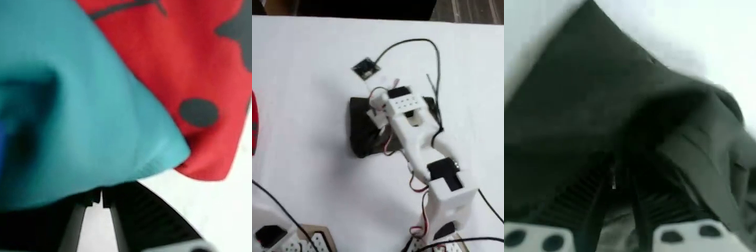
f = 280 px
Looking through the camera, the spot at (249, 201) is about 89mm away.
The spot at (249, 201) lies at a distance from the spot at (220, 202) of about 9mm.
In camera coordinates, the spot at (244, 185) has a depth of 86mm.
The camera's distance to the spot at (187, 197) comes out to 89mm.
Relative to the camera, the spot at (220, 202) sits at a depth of 89mm.
